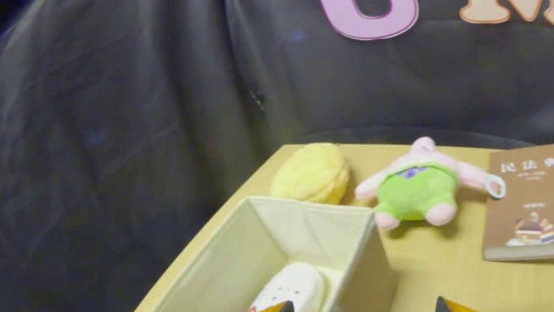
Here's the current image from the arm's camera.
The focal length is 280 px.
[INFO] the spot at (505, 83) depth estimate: 512 mm.
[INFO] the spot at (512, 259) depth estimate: 257 mm.
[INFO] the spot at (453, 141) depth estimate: 701 mm.
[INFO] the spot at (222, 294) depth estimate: 340 mm.
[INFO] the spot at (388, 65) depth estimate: 714 mm.
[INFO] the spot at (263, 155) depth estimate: 1117 mm.
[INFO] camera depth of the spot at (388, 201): 409 mm.
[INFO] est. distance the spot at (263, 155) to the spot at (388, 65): 612 mm.
